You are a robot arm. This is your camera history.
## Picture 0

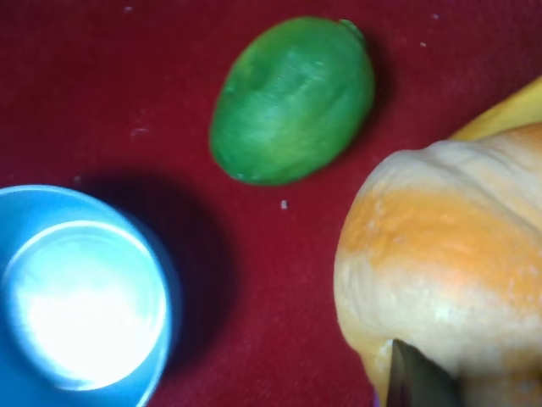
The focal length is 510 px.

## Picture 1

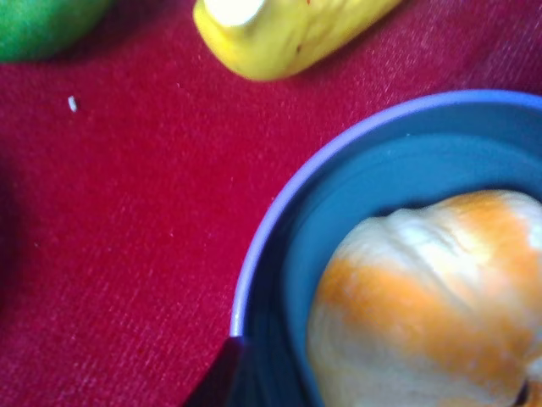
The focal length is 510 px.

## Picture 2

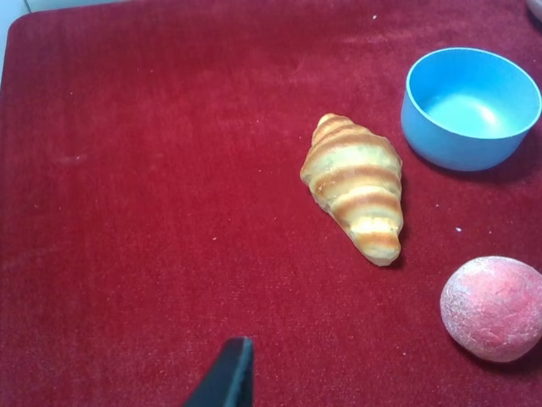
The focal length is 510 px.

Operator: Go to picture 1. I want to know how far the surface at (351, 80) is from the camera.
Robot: 18.2 cm
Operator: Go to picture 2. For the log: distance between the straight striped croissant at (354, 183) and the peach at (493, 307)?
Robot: 12.9 cm
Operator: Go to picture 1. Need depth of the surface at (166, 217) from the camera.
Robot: 17.8 cm
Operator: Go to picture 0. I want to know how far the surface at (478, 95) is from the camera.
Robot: 25.2 cm
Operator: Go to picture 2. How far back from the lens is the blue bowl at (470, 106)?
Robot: 48.9 cm
